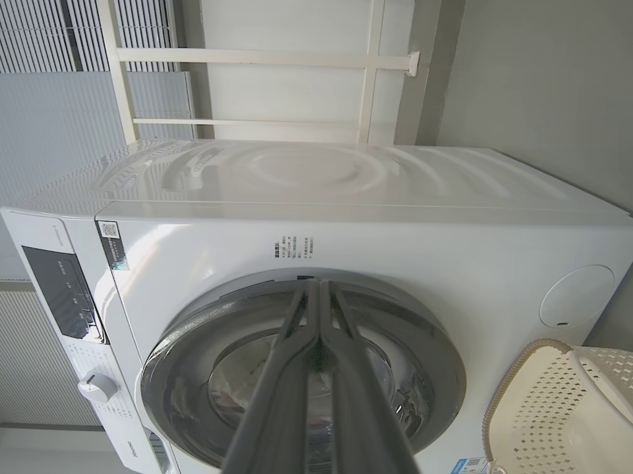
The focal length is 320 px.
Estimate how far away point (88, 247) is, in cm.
32.9
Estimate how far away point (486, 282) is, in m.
0.35
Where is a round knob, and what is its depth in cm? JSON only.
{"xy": [97, 387], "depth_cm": 40.9}
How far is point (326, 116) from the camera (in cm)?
105.5
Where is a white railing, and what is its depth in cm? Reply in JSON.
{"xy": [370, 61], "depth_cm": 95.2}
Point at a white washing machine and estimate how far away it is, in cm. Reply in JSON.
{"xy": [173, 239], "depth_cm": 32.5}
